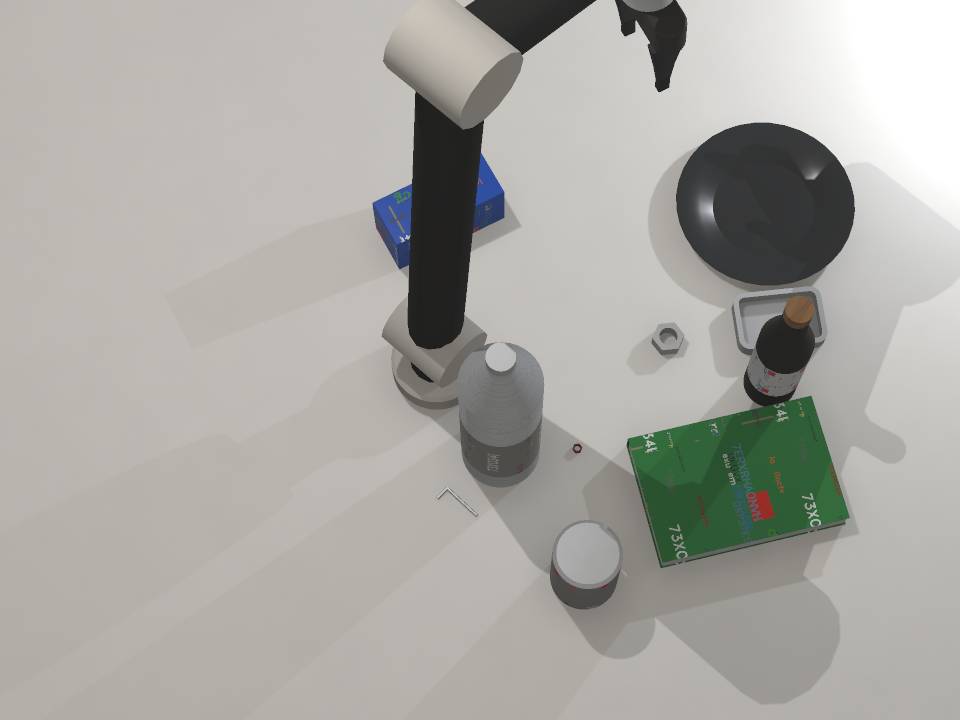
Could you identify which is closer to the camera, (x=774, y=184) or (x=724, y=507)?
(x=724, y=507)

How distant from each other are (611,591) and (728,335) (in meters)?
0.340

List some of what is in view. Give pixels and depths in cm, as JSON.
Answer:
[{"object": "can", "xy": [585, 564], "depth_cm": 198.6}]

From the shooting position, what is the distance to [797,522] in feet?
6.836

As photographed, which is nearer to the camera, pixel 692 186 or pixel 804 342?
pixel 804 342

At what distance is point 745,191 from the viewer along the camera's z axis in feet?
7.357

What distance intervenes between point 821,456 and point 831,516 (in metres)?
0.069

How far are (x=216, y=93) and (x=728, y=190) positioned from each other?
625 mm

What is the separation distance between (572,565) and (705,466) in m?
0.217

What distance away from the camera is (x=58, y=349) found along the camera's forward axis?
2188mm

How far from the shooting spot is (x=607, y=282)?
7.250ft

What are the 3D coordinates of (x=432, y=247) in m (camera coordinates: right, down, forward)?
(-0.045, -0.107, 1.817)

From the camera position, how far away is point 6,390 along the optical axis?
2.172 m

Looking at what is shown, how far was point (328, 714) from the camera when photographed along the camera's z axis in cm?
204.6

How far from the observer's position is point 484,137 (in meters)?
2.274

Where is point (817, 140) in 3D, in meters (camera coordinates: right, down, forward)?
(0.398, -0.259, 2.246)

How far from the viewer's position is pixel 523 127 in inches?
89.67
